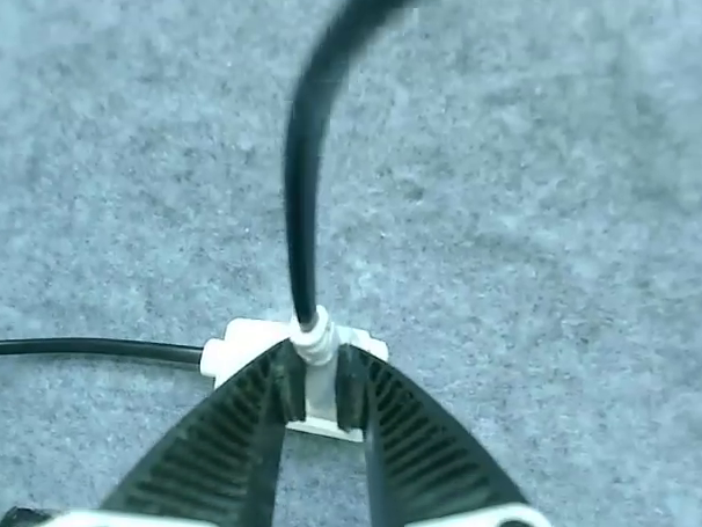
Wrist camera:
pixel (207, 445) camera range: 0.092 m
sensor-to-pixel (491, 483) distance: 0.086 m
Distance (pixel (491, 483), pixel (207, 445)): 0.049 m
